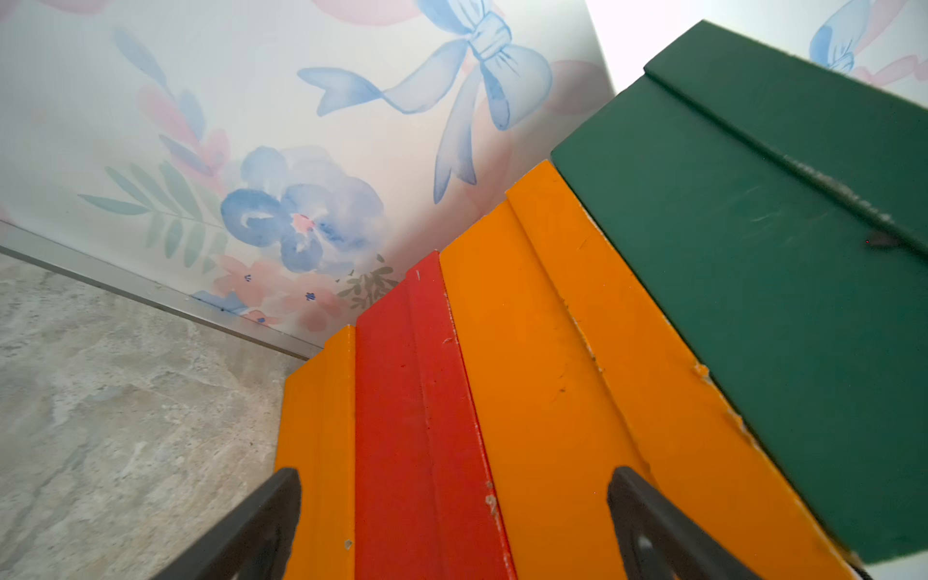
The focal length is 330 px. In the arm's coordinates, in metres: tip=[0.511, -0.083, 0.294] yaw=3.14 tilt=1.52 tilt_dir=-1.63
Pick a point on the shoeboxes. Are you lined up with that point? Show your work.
Shoeboxes: pixel (452, 400)
Spot straight below the gripper: below the picture
Offset right in the picture: about 0.057 m
Offset up in the picture: about 0.098 m
Picture right, in the arm's axes = (cos(yaw), sin(yaw)) = (cos(3.14), sin(3.14)) = (-1.000, 0.002)
Picture up, in the arm's axes = (-sin(yaw), cos(yaw)) = (-0.002, -1.000)
Move = offset right * picture right + offset up * picture up = 0.057 * (-1.000, 0.002) + 0.098 * (-0.002, -1.000) = (-0.057, -0.098) m
Goal = tip + move = (0.511, -0.083) + (-0.057, -0.098) = (0.454, -0.181) m
Length of the move = sqrt((-0.057)^2 + (-0.098)^2) = 0.113 m
Lined up (within 0.02 m)? 0.113 >= 0.02, so no
